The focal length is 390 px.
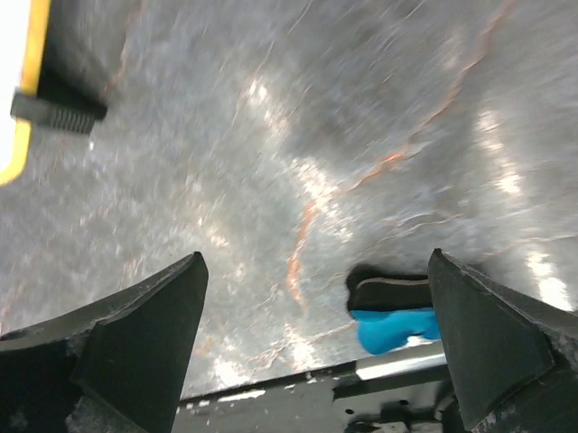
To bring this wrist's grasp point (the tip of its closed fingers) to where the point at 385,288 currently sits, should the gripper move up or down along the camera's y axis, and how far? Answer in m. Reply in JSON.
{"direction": "down", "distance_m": 0.021}

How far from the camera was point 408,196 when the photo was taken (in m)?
0.184

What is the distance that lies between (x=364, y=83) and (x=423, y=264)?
0.098 metres

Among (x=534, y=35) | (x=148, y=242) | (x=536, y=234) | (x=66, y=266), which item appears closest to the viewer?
(x=534, y=35)

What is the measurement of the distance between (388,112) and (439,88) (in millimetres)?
23

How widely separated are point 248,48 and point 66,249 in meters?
0.186

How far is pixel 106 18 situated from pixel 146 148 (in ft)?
0.200

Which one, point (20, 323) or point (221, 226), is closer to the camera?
point (221, 226)

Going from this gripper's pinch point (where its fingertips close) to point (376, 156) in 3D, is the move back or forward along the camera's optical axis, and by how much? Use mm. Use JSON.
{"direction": "forward", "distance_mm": 29}

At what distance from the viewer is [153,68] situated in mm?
187

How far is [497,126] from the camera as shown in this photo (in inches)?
6.20

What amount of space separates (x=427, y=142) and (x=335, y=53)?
0.055 m

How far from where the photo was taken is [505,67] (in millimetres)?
146

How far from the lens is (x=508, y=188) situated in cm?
16.9

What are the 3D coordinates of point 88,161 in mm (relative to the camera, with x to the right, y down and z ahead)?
(-111, -30, 225)

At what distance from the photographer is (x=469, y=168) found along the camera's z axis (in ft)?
0.555

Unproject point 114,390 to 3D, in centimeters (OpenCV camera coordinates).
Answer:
(-3.7, 3.7, 8.5)

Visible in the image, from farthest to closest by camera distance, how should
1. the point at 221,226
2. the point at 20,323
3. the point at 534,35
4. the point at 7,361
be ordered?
the point at 20,323 > the point at 221,226 > the point at 534,35 > the point at 7,361

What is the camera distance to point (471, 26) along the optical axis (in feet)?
0.468

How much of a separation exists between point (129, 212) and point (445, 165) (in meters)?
0.177

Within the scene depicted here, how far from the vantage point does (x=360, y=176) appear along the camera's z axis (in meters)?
0.185

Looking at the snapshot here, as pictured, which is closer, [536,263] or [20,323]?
[536,263]

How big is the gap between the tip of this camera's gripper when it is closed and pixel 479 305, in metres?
0.064

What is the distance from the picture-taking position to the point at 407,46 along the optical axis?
15.2 centimetres

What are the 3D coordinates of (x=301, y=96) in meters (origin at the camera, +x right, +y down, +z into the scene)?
(0.006, -0.054, 0.174)

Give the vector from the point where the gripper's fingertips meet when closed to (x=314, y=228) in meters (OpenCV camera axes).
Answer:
(0.003, -0.011, 0.058)

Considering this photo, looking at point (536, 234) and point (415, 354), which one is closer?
point (536, 234)
